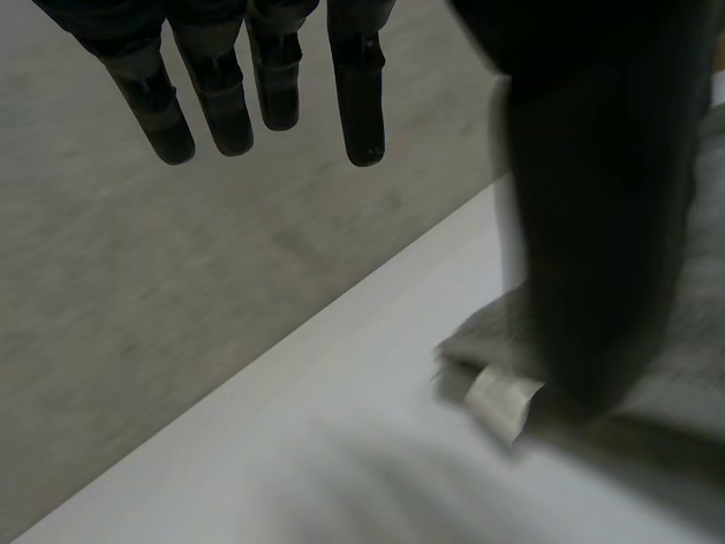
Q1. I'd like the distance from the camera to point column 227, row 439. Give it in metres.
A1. Roughly 0.447 metres from the viewpoint.

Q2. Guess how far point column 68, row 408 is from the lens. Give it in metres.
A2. That's 0.490 metres.

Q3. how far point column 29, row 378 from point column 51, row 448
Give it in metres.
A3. approx 0.079 metres

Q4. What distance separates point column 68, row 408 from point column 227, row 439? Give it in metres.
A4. Looks like 0.192 metres.

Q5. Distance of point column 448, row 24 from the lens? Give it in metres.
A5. Roughly 0.776 metres from the viewpoint.

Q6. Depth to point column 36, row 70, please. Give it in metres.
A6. Depth: 0.490 metres.

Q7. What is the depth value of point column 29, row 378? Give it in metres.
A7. 0.475 metres from the camera.

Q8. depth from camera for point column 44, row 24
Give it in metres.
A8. I'd estimate 0.496 metres.

